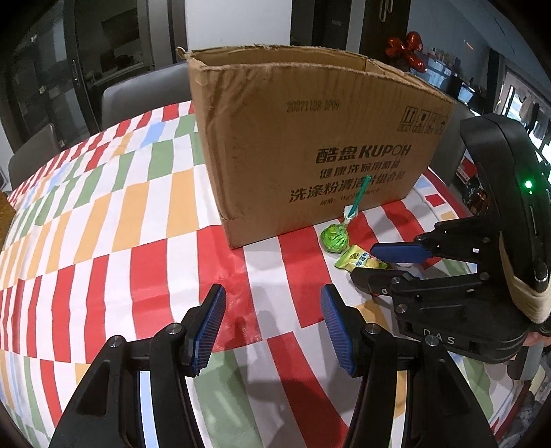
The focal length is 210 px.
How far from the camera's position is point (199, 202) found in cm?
22.6

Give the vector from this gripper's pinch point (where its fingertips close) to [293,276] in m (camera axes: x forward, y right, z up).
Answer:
(0.047, 0.018, -0.001)

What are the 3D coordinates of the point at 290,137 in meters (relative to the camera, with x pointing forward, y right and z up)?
(0.112, 0.010, 0.055)

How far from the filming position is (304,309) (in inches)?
6.34

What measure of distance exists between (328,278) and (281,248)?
0.162 feet

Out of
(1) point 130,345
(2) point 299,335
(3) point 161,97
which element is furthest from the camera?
(3) point 161,97

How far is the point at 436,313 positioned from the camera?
0.082 m

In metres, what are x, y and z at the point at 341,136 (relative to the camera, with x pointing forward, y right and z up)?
(0.122, 0.044, 0.064)

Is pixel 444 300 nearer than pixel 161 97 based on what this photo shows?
Yes

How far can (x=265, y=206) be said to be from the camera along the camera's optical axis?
0.513 ft

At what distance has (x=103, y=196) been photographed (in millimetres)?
234

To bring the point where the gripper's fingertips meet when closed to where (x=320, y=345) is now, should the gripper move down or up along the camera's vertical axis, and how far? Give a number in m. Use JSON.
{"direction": "down", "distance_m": 0.050}

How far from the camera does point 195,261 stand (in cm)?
18.3

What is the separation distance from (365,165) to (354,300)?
0.372ft

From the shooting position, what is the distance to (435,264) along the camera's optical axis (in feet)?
0.607

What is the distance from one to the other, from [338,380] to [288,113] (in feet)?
0.591

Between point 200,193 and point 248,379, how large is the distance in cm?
19.8

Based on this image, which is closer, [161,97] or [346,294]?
[346,294]

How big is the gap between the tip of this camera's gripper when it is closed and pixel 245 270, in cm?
5.5

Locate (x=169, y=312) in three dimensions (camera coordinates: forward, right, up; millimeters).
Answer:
(153, -86, -65)

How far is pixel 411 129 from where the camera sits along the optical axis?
0.434 ft

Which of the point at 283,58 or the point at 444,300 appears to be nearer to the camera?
the point at 444,300

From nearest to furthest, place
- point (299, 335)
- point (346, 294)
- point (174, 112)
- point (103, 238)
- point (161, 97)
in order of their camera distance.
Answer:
1. point (299, 335)
2. point (346, 294)
3. point (103, 238)
4. point (174, 112)
5. point (161, 97)

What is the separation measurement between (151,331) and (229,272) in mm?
88

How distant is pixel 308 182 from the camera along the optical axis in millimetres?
150

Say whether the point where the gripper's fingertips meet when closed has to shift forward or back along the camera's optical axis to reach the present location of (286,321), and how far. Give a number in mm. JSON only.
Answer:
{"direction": "forward", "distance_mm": 25}

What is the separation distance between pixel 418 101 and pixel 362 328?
0.161m
